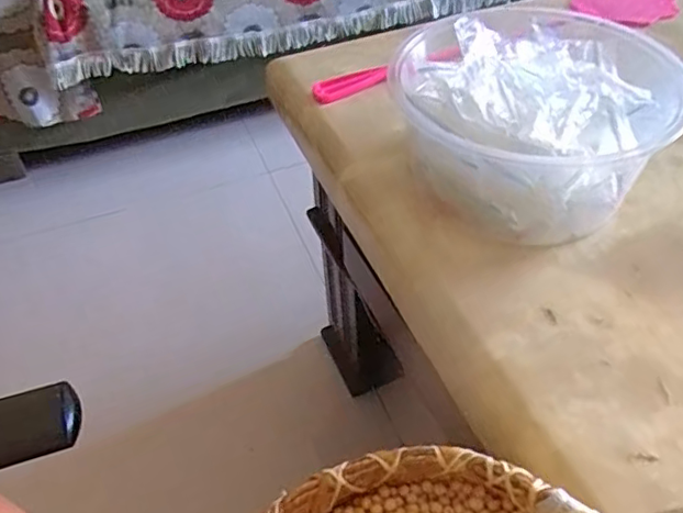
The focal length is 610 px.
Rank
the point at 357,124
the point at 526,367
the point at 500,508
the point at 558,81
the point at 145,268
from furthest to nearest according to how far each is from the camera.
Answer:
the point at 145,268, the point at 357,124, the point at 558,81, the point at 526,367, the point at 500,508

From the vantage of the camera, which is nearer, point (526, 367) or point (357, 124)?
point (526, 367)

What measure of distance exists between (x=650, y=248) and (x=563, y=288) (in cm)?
8.8

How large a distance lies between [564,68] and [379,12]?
0.894 m

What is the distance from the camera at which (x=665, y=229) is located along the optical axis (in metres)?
0.497

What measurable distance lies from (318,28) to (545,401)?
40.87 inches

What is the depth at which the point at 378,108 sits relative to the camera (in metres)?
0.619

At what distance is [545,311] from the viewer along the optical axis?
1.463ft

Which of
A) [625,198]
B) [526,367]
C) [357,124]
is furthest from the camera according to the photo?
[357,124]

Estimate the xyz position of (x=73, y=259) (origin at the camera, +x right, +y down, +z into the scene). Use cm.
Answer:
(-57.7, 0.7, 130.8)

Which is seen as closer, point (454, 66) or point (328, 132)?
point (454, 66)

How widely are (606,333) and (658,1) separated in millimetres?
528

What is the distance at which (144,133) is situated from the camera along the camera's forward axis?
138.1 cm

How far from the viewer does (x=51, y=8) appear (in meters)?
1.054

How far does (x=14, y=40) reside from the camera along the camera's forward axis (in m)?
1.078

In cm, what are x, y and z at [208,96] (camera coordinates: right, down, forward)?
(-29.2, -35.1, 133.1)

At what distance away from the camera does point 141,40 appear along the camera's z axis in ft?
3.785

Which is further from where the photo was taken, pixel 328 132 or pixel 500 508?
pixel 328 132

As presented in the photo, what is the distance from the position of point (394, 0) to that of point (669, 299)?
3.300ft

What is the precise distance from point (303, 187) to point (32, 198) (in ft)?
1.971

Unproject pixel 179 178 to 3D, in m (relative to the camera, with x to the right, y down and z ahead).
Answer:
(-0.366, -0.176, 1.376)

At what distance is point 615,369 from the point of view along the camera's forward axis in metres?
0.414

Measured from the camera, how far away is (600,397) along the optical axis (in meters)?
0.401
